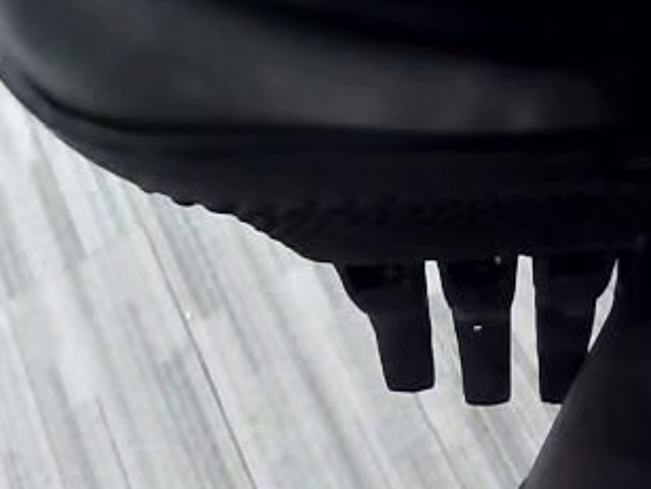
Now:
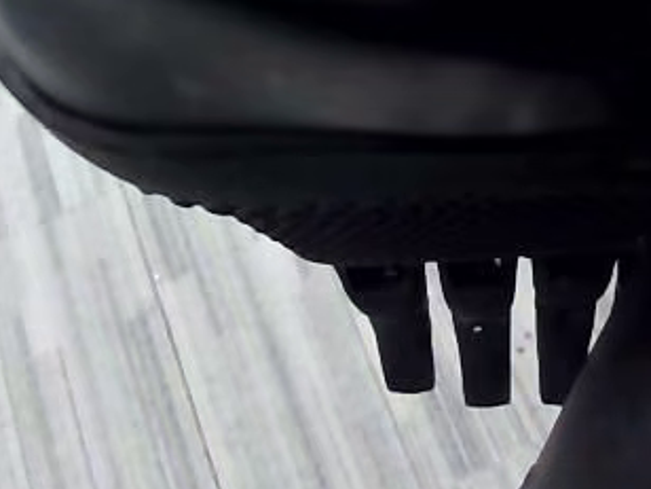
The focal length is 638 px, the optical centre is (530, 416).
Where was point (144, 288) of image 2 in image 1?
[177, 329]
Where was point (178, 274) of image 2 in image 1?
[209, 311]
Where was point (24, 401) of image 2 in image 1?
[67, 453]
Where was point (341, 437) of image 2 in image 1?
[390, 466]
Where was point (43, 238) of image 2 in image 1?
[70, 285]
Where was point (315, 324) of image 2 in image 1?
[353, 352]
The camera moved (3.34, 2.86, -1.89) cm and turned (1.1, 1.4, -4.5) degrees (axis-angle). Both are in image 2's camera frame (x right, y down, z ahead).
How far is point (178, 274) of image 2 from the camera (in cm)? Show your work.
In image 1: (209, 311)
Lens distortion: small
Without the rotation = (209, 311) rotated by (-1.1, -1.4, 4.5) degrees = (199, 297)
Disparity in y = 297 − 274 = 23 px
Pixels from centre = 297 − 416 = -119 px
Depth = (focal length × move down − pixels from centre × move ahead) / disparity = (638 × 2.86 − (-119) × (-1.89)) / 23 = (1824.68 − 224.91) / 23 = 1599.77 / 23 = 69.6 cm
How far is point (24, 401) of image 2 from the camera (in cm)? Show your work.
In image 1: (67, 453)
Lens distortion: small
Without the rotation = (67, 453) rotated by (-1.1, -1.4, 4.5) degrees = (40, 428)
Disparity in y = 428 − 401 = 27 px
Pixels from centre = 428 − 416 = 12 px
Depth = (focal length × move down − pixels from centre × move ahead) / disparity = (638 × 2.86 − 12 × (-1.89)) / 27 = (1824.68 − (-22.68)) / 27 = 1847.36 / 27 = 68.4 cm
